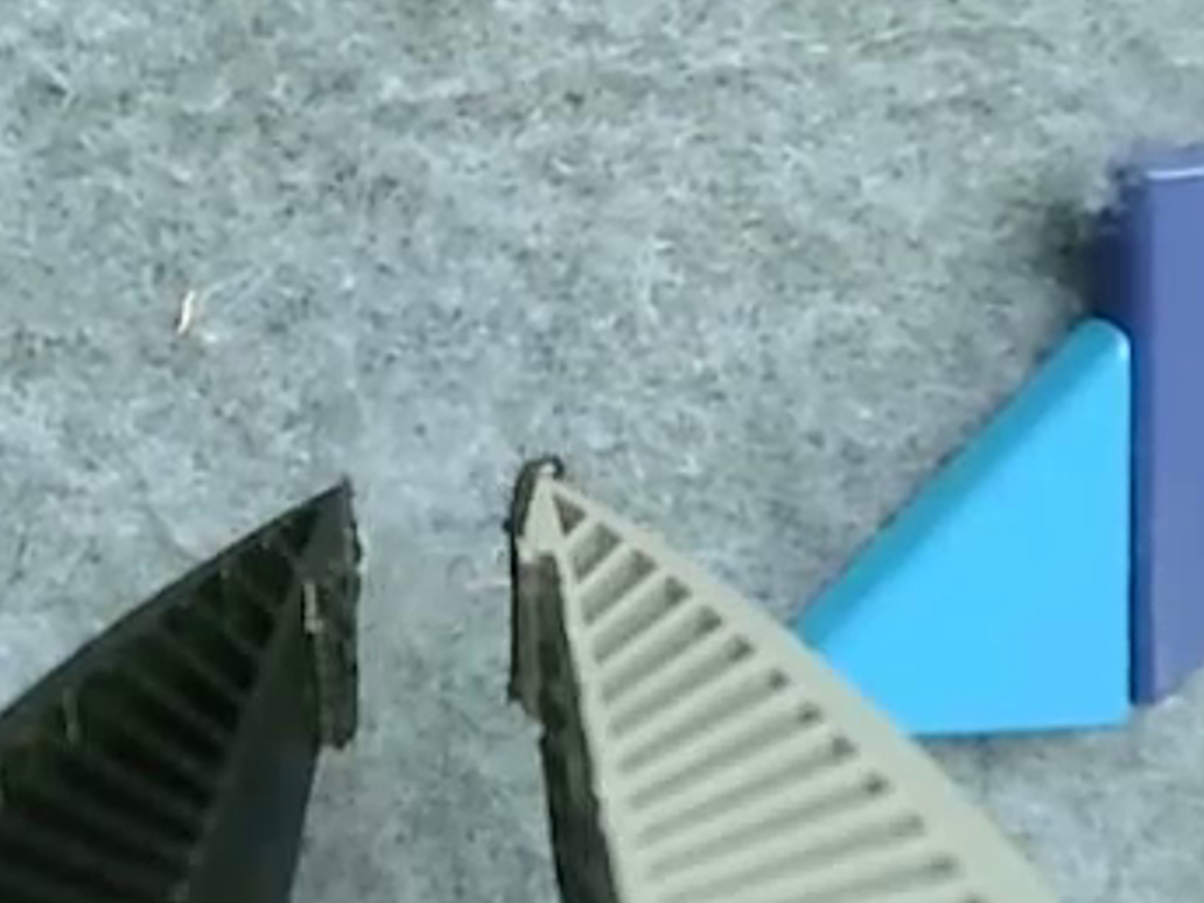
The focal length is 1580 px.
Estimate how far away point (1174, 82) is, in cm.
13.2
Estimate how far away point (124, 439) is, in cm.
14.0
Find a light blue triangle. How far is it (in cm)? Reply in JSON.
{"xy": [981, 617], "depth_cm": 13.2}
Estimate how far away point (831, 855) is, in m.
0.08
